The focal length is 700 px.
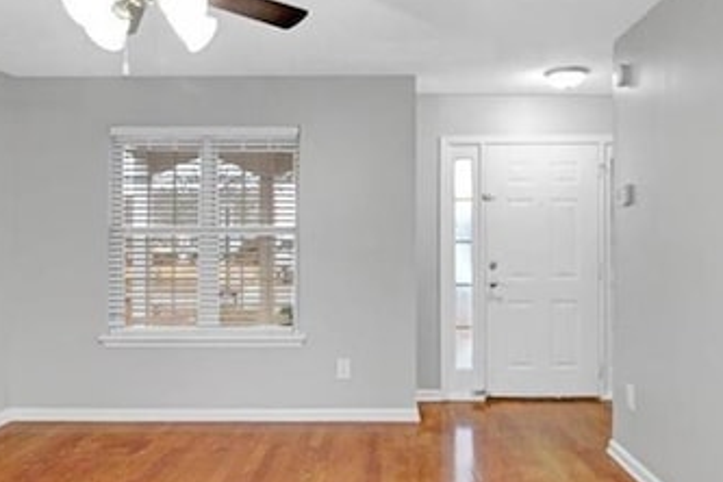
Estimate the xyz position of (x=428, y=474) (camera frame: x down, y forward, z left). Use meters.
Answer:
(1.24, 3.69, -0.36)

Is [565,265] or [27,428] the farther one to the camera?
[565,265]

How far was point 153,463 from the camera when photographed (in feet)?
12.7

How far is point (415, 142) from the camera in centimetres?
500

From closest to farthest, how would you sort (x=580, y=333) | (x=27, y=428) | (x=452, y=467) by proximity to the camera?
(x=452, y=467) → (x=27, y=428) → (x=580, y=333)

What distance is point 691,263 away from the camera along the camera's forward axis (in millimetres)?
2973

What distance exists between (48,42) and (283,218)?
178cm

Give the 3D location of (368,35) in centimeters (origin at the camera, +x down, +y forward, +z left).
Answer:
(-113, 383, -4)

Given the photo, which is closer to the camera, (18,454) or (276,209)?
(18,454)

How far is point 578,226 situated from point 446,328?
4.29ft

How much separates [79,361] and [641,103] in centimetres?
390

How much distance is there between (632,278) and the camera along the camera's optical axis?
12.1ft

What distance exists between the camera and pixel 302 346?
15.6 feet

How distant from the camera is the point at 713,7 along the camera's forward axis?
276cm

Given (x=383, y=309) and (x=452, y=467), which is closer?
(x=452, y=467)

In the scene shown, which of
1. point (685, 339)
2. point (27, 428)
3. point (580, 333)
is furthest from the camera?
point (580, 333)

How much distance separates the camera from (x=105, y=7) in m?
2.07

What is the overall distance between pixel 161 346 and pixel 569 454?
107 inches

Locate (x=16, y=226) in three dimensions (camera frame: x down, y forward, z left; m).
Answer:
(-0.10, 4.79, 2.36)

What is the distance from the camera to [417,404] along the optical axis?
5.19 metres

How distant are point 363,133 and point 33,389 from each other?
2.86 m

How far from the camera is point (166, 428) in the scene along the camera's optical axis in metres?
4.57

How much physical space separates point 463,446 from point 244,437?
1365 millimetres
